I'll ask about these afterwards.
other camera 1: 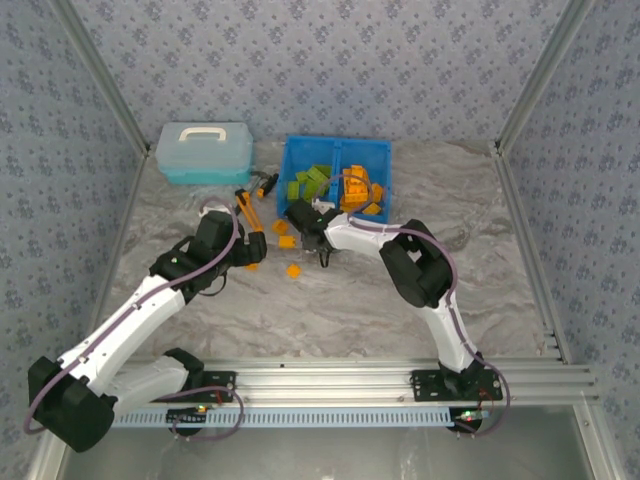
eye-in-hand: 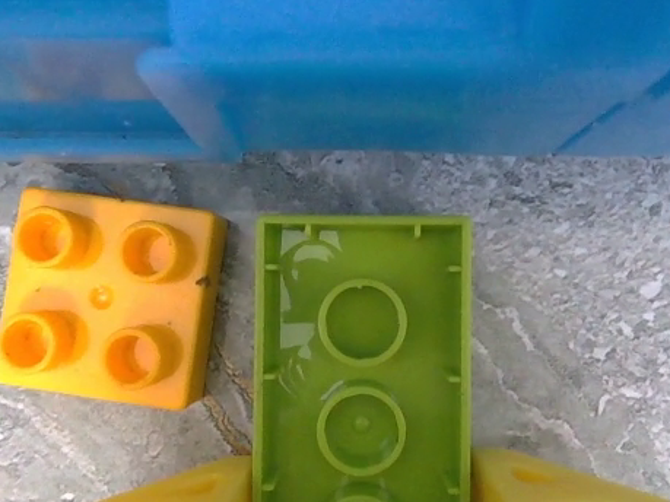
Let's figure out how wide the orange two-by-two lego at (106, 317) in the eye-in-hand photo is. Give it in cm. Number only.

3.3

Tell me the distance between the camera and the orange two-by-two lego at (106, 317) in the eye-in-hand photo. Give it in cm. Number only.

8.9

